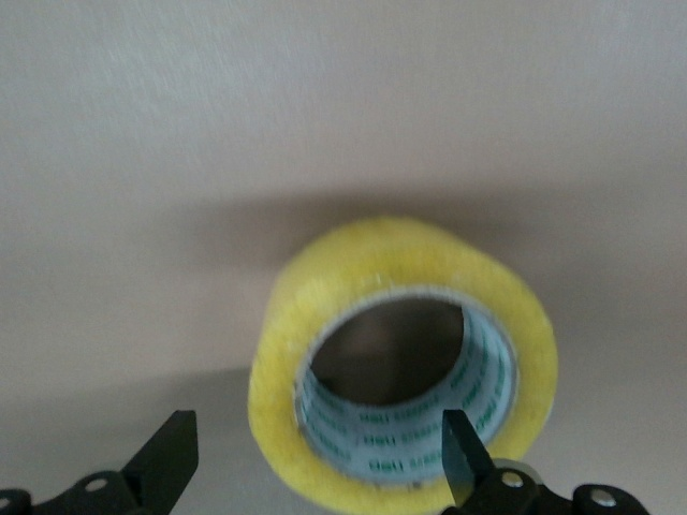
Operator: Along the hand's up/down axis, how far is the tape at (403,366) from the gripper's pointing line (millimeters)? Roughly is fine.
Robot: 12 up
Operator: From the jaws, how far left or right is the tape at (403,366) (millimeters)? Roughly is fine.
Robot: 36 to the right
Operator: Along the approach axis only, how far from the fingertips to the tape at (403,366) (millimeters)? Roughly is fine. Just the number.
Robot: 28
